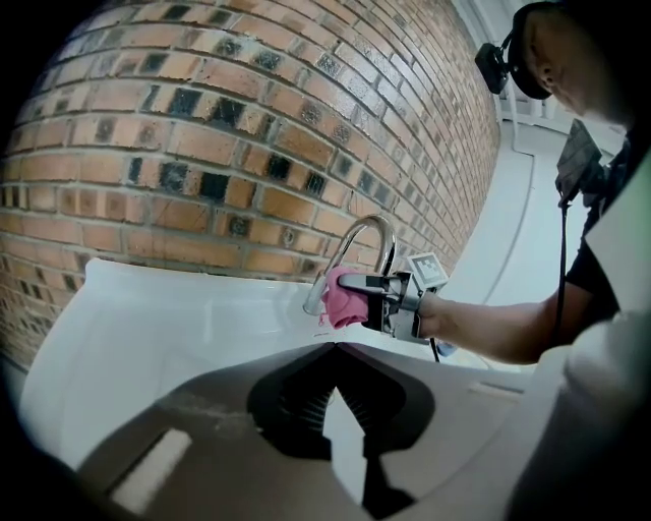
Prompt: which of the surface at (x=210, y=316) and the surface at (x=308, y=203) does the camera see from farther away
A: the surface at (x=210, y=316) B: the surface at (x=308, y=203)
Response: B

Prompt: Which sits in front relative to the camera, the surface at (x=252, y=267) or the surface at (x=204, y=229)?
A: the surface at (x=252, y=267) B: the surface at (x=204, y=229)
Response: B

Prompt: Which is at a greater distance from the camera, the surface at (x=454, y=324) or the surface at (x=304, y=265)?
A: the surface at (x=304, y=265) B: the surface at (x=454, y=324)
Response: A

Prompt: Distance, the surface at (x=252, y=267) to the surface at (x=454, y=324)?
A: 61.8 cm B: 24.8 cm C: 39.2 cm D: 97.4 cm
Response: C

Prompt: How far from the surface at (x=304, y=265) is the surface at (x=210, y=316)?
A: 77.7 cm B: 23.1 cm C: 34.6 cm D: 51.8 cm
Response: B

